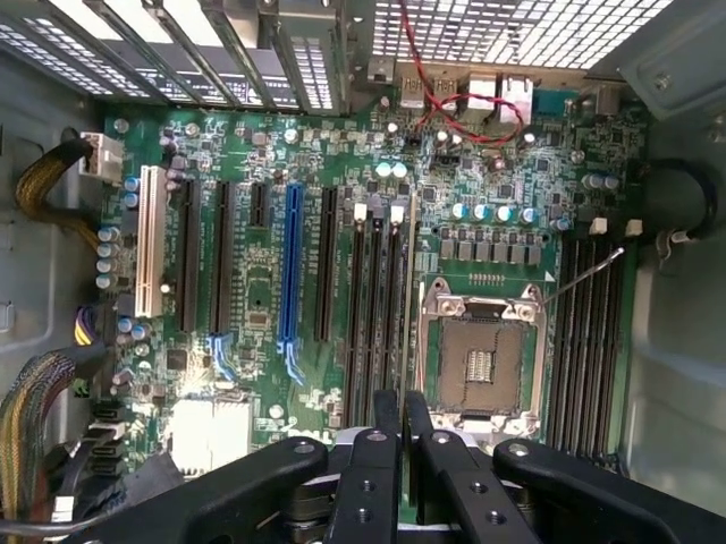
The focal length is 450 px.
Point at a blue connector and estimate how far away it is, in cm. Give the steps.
Position in the image: (296, 189)
Edges: (290, 184), (290, 376)
Span in pixels = 376 − 184 = 192 px
Actual span ≈ 10.8 cm
Distance from the camera = focal length × actual span / span in pixels = 450 × 10.8 / 192 = 25.3 cm
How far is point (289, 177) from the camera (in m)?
0.260
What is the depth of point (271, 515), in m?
0.093
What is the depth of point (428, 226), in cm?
26.3
